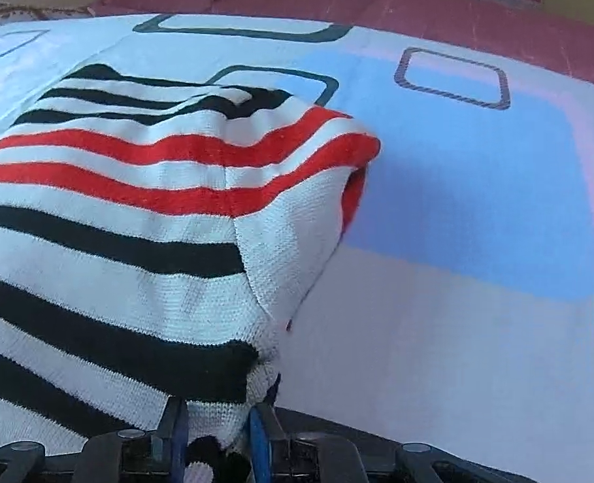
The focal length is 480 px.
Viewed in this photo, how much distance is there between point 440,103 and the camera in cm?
32.2

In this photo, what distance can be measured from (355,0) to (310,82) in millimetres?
1367

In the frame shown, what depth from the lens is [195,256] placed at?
0.581ft

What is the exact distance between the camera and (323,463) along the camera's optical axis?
0.264 ft

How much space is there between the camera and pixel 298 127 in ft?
0.778

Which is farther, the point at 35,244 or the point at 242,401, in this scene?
the point at 35,244

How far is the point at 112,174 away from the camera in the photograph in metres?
0.213

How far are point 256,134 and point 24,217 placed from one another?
11.9cm

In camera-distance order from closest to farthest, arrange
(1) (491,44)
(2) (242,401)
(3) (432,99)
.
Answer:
(2) (242,401) < (3) (432,99) < (1) (491,44)

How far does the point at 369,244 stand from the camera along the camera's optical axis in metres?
0.206

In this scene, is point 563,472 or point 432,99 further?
point 432,99

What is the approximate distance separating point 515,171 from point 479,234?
71 mm

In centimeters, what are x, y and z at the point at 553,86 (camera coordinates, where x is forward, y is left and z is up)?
(37.6, -23.5, 14.3)

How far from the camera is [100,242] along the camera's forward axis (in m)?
0.181

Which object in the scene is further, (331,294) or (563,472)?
(331,294)

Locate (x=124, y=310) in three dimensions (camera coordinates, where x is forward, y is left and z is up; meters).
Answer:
(0.159, 0.060, -0.024)

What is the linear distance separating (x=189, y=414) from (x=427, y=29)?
1312mm

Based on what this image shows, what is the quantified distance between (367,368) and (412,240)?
0.236 feet

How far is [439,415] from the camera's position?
0.145 m

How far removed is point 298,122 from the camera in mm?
241

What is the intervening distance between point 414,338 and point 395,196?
87 mm

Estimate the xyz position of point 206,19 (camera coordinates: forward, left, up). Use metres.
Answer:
(0.473, 0.088, 0.240)

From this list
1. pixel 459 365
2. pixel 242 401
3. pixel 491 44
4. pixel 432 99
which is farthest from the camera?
pixel 491 44
